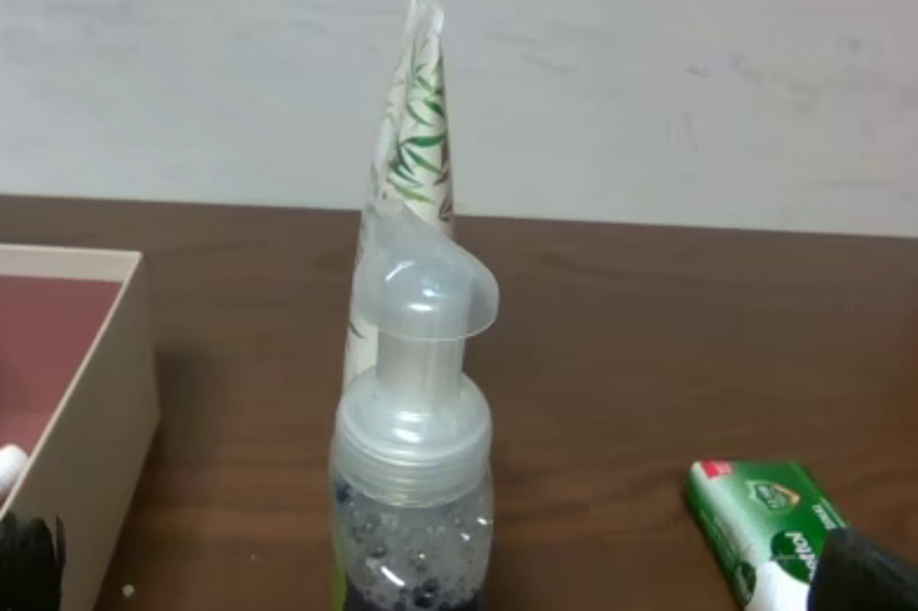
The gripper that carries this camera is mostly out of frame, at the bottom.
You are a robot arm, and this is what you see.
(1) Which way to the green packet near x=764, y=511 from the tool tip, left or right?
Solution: From what I can see, right.
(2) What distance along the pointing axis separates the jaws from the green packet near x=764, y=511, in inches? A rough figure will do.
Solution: Around 7in forward.
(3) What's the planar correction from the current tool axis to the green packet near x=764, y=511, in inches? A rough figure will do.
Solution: Shift 5in right and 5in down.
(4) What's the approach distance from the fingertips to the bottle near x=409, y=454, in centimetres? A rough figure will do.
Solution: Approx. 8cm.
